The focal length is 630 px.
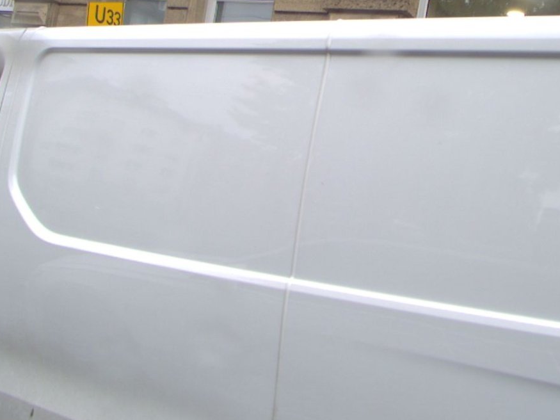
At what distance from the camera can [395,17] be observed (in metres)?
1.43

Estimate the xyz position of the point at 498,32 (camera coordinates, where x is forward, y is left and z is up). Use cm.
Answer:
(125, -45, 35)

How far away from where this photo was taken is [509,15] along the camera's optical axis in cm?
131

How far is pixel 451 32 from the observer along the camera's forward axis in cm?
131

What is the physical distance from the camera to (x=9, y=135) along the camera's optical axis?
2.25 m

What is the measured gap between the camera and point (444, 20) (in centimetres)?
134

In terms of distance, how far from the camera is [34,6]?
30.0ft

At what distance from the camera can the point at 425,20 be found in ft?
4.52

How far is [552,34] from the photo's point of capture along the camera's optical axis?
3.92 ft

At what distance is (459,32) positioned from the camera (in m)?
1.30
